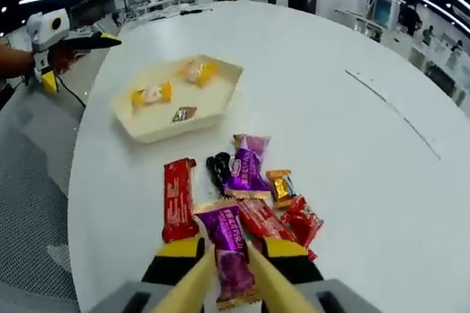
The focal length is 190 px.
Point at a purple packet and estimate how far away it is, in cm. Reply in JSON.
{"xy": [245, 183], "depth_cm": 17.6}
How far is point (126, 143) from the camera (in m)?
0.24
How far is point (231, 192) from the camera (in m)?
0.17
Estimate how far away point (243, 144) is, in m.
0.20
